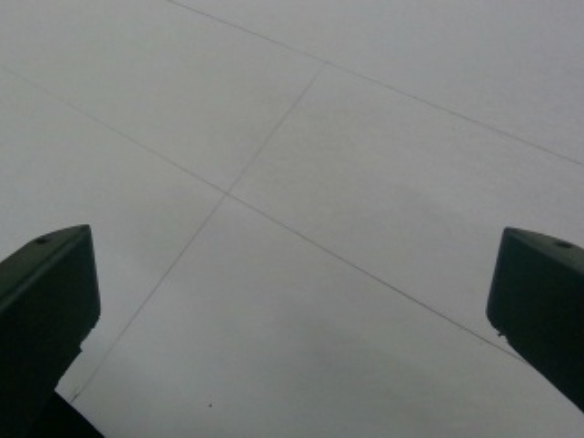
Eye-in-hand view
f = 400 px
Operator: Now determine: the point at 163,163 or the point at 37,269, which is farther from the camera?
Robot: point at 163,163
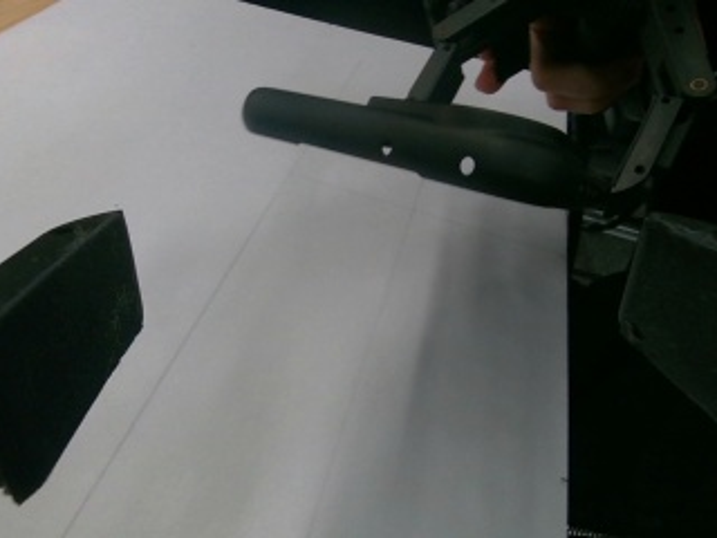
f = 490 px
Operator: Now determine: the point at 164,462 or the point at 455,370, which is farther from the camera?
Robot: point at 455,370
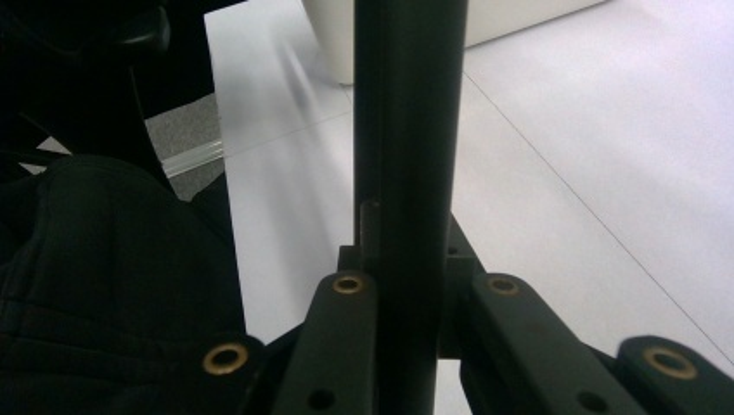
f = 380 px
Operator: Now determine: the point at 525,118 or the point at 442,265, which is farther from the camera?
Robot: point at 525,118
